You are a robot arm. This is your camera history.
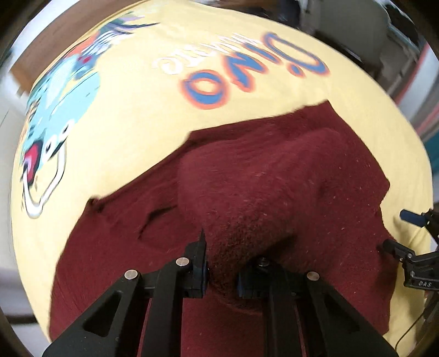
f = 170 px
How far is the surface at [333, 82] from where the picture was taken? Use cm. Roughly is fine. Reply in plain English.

About 20 centimeters from the camera.

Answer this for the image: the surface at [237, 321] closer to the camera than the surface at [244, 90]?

Yes

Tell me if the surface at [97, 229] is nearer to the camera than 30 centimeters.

Yes

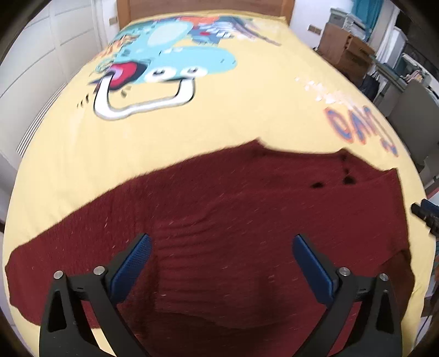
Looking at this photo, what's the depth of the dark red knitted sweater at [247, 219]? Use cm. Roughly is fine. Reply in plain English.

Depth: 19 centimeters.

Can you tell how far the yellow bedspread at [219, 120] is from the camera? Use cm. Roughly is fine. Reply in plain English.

I'd estimate 26 centimeters.

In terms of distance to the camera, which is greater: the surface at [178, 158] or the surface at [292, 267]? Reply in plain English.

The surface at [178, 158] is further away.

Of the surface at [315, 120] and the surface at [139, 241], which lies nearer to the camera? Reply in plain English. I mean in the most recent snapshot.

The closer one is the surface at [139, 241].

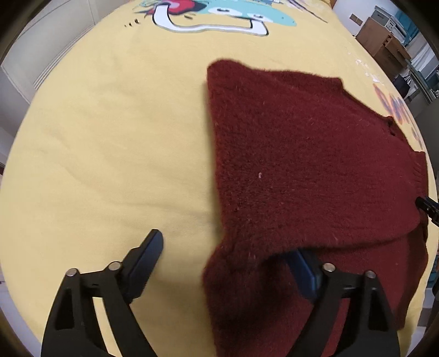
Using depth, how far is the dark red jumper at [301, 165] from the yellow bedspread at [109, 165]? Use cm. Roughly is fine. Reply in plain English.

I'd say 17 centimeters.

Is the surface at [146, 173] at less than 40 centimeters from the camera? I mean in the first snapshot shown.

Yes

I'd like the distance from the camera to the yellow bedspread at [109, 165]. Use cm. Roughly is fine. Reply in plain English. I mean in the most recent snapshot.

Estimated at 14 centimeters.

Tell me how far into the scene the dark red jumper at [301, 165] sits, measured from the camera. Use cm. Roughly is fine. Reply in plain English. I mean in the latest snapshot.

I'd say 12 centimeters.

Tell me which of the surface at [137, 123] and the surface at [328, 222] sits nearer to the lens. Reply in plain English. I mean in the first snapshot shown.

I'd say the surface at [328, 222].

